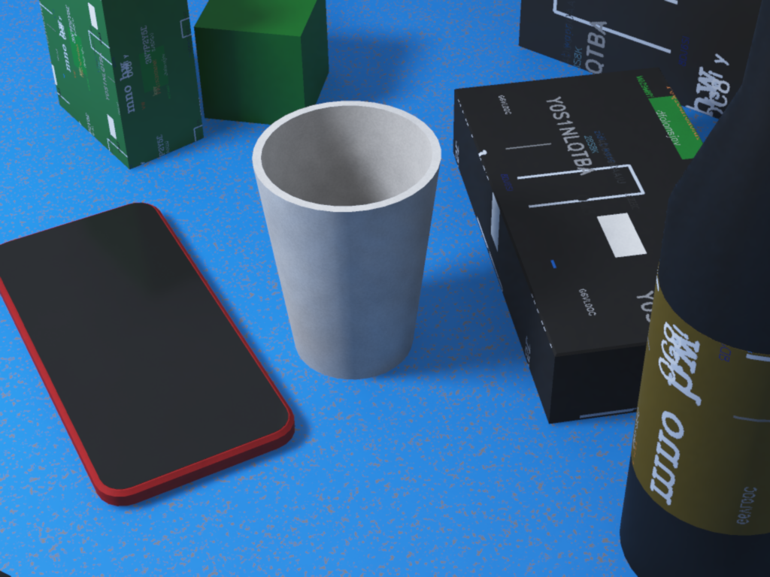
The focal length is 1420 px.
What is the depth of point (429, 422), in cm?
51.8
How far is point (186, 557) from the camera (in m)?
0.473
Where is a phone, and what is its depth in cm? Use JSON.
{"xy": [138, 354], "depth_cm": 53.6}
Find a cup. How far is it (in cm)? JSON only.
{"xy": [351, 249], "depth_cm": 48.3}
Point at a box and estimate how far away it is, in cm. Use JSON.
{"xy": [576, 221], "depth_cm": 54.9}
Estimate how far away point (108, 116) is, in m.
0.630
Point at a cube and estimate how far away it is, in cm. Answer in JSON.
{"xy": [261, 58], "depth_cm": 64.0}
